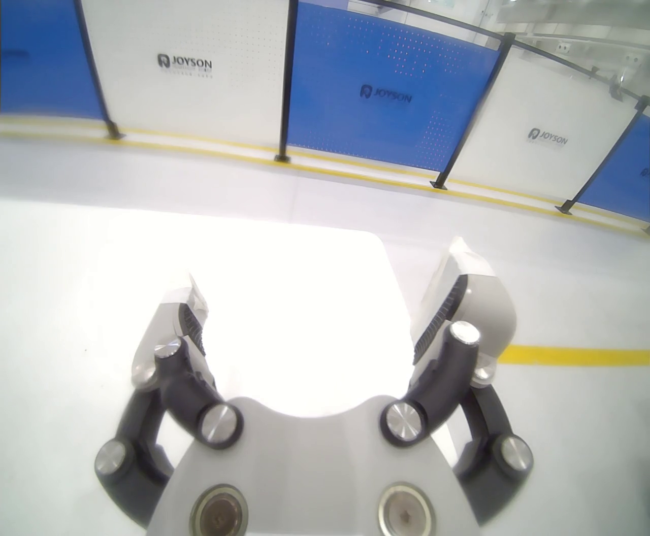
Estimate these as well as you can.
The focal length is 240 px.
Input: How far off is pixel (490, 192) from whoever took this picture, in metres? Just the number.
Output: 2.35
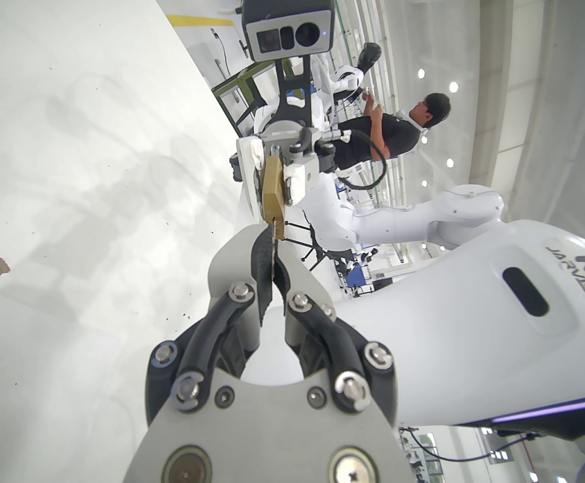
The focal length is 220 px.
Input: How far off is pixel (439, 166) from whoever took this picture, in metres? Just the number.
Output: 4.92
